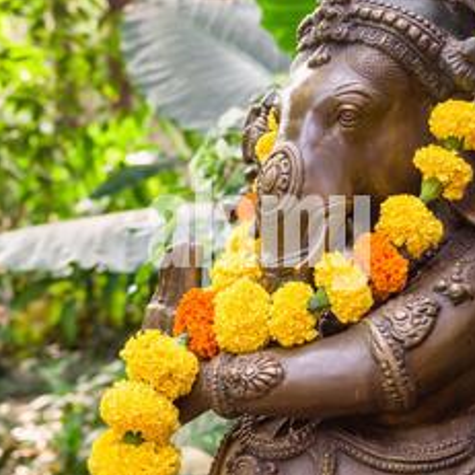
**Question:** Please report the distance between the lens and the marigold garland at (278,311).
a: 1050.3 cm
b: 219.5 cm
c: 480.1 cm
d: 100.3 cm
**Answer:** d: 100.3 cm

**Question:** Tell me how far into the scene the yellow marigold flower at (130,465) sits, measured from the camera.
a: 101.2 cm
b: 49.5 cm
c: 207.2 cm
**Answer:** a: 101.2 cm

